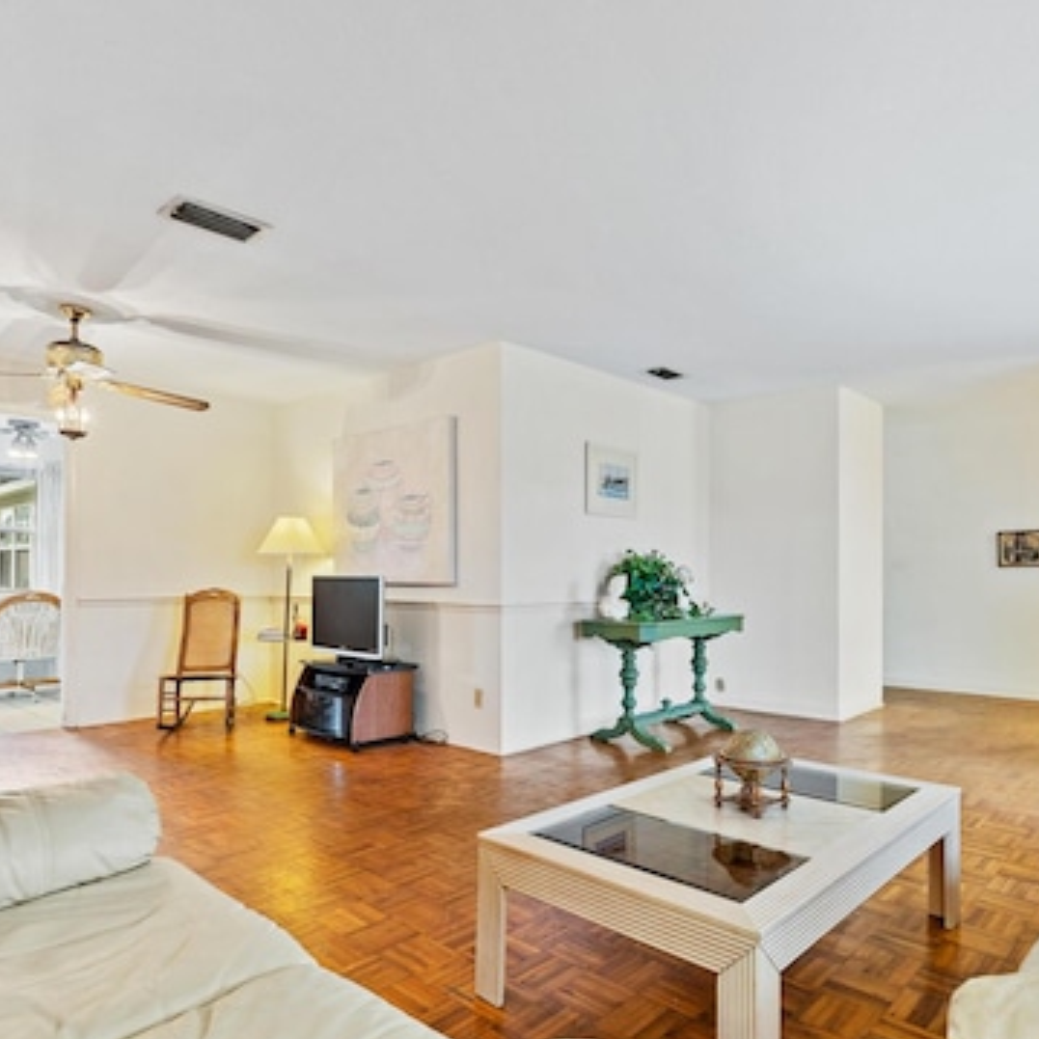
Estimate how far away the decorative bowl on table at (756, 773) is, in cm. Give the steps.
Edges: (751, 729), (751, 817)
Real size ≈ 22.5 cm
Apparent size = 817 - 729 = 88 px
Focal length ≈ 800 px
Depth = focal length * real size / apparent size = 800 * 22.5 / 88 = 204.5 cm
